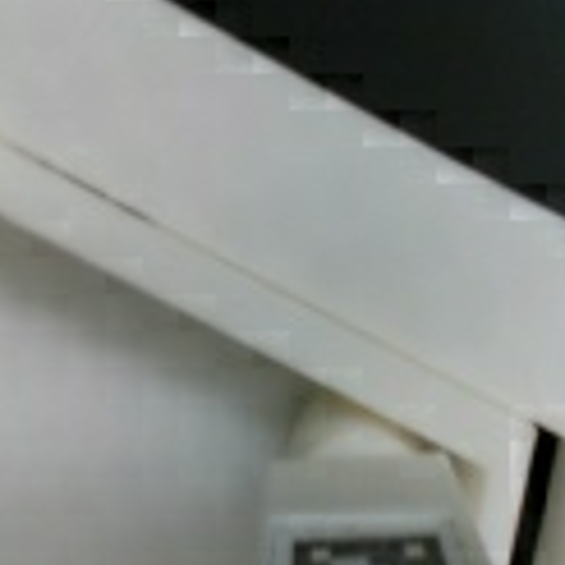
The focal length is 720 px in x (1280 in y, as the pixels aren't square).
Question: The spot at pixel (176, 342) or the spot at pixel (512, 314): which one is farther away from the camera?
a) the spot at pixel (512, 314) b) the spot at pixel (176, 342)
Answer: b

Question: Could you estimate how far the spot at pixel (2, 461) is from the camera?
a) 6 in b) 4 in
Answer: a

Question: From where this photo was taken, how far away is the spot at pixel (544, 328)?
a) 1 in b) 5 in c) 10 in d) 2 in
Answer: b

